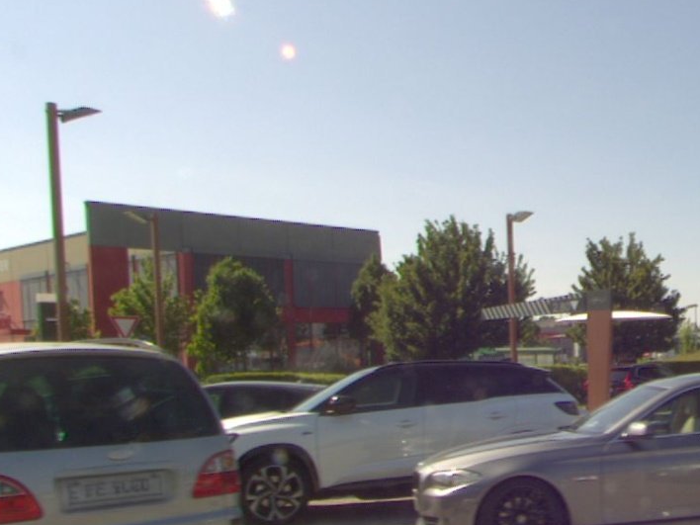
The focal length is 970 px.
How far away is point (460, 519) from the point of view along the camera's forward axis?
7566mm

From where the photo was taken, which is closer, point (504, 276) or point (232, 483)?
point (232, 483)

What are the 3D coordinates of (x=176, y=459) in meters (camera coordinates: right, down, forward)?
(-0.95, 1.08, 5.76)

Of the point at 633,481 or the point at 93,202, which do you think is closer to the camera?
the point at 633,481

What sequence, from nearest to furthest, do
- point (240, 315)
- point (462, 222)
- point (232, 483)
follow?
point (232, 483), point (462, 222), point (240, 315)

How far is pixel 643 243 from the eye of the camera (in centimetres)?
4010

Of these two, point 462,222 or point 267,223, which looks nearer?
point 462,222

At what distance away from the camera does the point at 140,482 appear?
5599mm

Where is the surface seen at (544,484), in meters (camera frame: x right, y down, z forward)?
(1.52, 1.69, 7.54)

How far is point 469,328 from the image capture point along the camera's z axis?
31.9 meters

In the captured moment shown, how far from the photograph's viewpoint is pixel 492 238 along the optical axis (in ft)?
110

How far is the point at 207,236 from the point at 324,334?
11.5 metres

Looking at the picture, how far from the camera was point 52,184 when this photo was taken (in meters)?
18.6

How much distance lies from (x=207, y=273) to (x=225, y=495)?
65747mm

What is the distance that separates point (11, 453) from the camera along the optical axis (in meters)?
5.28

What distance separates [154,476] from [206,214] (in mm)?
66584

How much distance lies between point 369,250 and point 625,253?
42000 mm

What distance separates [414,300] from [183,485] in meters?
27.4

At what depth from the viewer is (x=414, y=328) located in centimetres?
3258

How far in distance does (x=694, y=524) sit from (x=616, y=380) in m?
20.0

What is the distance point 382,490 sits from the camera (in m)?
10.3

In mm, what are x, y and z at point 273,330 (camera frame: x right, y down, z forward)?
(-5275, 4856, 74039)

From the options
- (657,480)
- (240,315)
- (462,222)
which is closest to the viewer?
(657,480)
